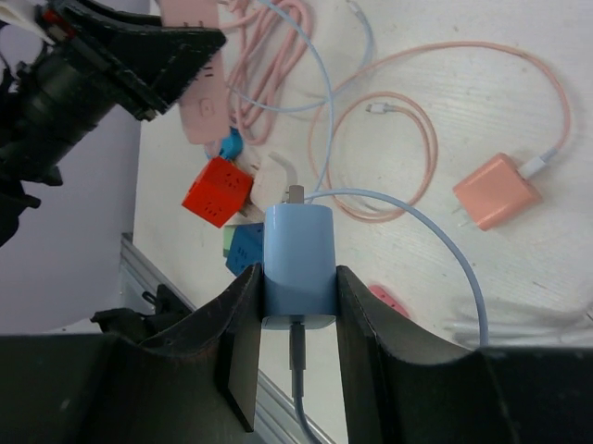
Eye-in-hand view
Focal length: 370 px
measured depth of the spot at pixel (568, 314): 26 cm
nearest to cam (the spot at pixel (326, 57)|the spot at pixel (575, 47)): the spot at pixel (575, 47)
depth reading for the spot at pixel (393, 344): 7 cm
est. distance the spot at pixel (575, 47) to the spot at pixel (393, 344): 28 cm
